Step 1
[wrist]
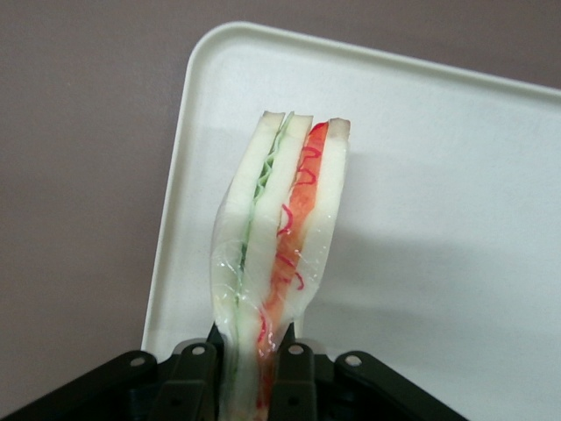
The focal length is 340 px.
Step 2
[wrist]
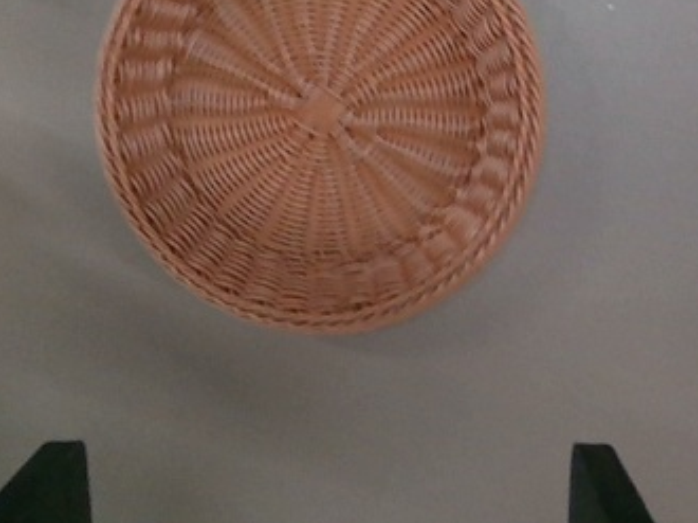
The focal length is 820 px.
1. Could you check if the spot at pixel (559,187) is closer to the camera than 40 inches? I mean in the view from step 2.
Yes.
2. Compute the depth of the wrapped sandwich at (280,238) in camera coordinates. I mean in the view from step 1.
About 5.7 inches.
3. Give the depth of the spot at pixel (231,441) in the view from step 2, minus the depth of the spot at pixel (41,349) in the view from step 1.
15.4 inches.
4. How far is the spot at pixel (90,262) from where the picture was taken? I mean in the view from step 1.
About 9.7 inches.
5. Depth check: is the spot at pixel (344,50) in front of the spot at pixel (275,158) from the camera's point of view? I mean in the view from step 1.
No.
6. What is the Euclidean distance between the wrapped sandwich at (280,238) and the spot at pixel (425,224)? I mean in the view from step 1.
About 5.3 inches.
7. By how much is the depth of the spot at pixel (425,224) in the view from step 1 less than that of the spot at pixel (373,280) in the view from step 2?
13.4 inches.
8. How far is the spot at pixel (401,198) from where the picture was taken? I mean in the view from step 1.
About 9.2 inches.
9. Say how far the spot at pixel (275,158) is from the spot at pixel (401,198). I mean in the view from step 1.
About 4.4 inches.
